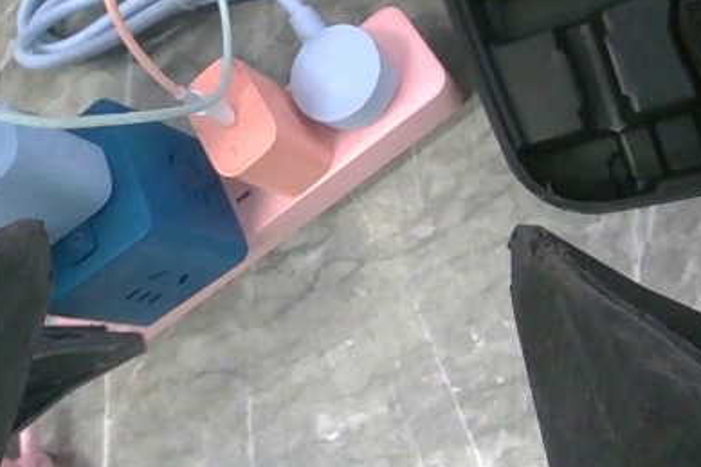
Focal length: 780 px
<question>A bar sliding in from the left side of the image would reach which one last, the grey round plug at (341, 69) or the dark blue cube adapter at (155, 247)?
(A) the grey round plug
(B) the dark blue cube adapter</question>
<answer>A</answer>
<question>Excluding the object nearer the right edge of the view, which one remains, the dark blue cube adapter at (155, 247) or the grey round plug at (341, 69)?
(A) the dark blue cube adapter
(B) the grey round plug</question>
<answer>A</answer>
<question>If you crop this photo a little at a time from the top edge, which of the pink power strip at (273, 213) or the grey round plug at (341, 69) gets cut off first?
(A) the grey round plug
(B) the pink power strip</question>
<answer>A</answer>
